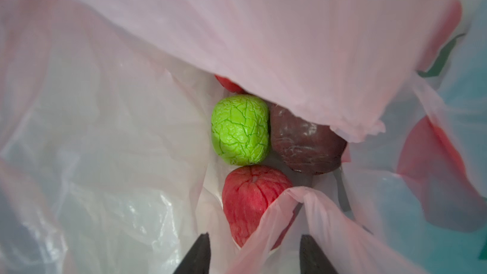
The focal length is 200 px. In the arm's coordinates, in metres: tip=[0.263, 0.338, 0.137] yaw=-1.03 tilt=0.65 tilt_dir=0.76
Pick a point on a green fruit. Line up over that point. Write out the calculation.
Green fruit: at (240, 114)
Going straight down, the gripper lands at: (266, 236)
Offset right in the picture ≈ -0.035 m
Offset up in the picture ≈ 0.083 m
Picture right, in the arm's axes = (cos(yaw), sin(yaw)) = (cos(-1.03), sin(-1.03)) = (0.515, -0.857)
Picture up, in the arm's axes = (-sin(yaw), cos(yaw)) = (0.857, 0.515)
Move = offset right × picture right + offset up × picture up = -0.035 × (0.515, -0.857) + 0.083 × (0.857, 0.515) = (0.053, 0.073) m
Target = tip + move = (0.263, 0.338) + (0.053, 0.073) = (0.316, 0.411) m
Length of the move = √(0.053² + 0.073²) = 0.090 m
Lined up before moving (within 0.02 m)? 0.090 ≥ 0.02, so no
